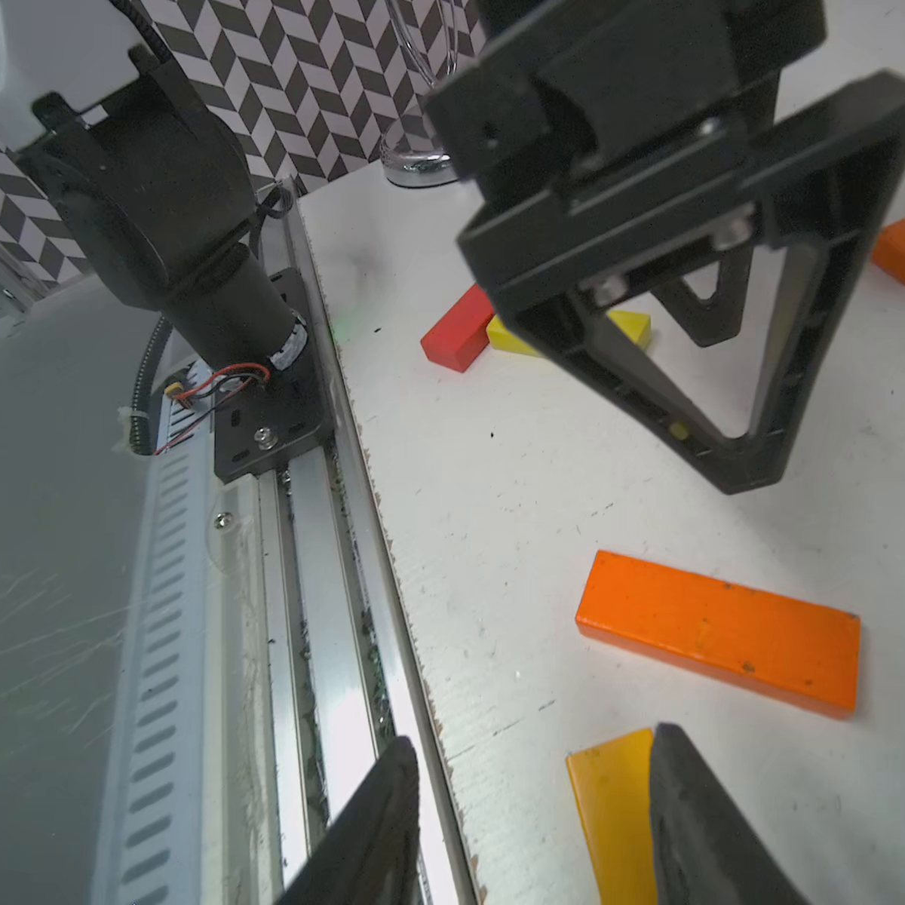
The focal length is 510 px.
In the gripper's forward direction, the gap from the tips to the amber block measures 2.7 cm.
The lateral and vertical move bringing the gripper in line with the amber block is 2.9 cm to the right and 6.0 cm down.
